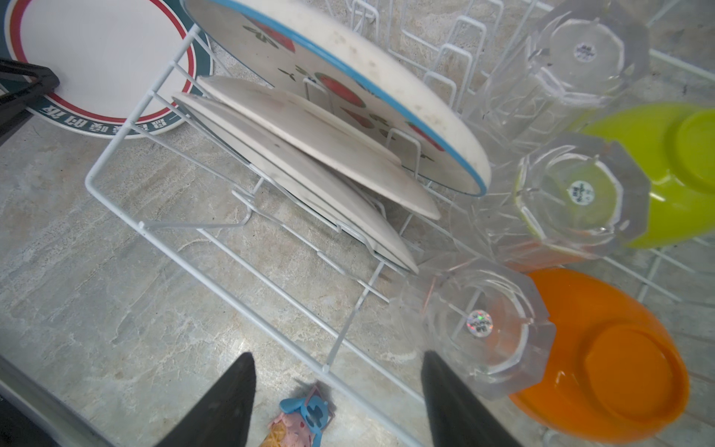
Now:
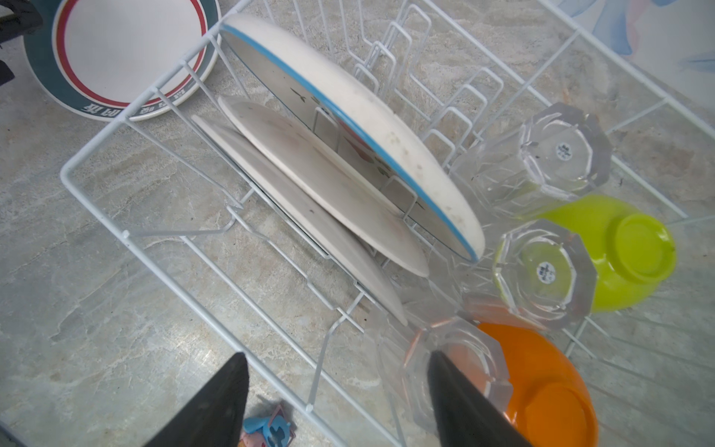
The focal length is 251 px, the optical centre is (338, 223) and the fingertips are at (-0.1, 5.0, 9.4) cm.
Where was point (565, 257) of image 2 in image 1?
[605, 172]
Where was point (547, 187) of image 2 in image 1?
[569, 96]
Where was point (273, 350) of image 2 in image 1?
[302, 333]
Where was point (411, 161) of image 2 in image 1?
[361, 59]
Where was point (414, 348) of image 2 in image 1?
[429, 297]
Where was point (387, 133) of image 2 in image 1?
[330, 33]
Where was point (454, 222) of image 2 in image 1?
[431, 125]
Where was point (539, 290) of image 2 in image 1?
[575, 214]
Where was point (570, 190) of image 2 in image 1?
[600, 93]
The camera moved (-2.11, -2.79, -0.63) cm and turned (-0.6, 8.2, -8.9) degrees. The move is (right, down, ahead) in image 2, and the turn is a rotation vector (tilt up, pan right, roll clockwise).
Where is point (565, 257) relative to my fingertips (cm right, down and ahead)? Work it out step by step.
Match in image 1: (605, 172)
Lens distortion: small, but non-square pixels can throw off triangulation
Estimated depth ~ 16.7 cm
Right of the camera ~ 15.2 cm
Down from the camera ~ 2.1 cm
From the fingertips = (right, down, depth) - fingertips = (15.2, 2.1, 16.7) - (-0.1, 5.0, 9.4) = (15.3, -2.9, 7.3) cm
Between the fingers? no
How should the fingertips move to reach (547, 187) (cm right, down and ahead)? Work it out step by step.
Match in image 1: (569, 96)
Lens distortion: small, but non-square pixels can throw off triangulation
Estimated depth ~ 17.4 cm
Right of the camera = (x - centre x) * depth / focal length = (547 - 338) * 17.4 / 251 = 14.5 cm
Down from the camera = (y - centre y) * depth / focal length = (187 - 223) * 17.4 / 251 = -2.5 cm
From the fingertips = (right, down, depth) - fingertips = (14.5, -2.5, 17.4) - (-0.1, 5.0, 9.4) = (14.6, -7.5, 8.0) cm
Between the fingers? no
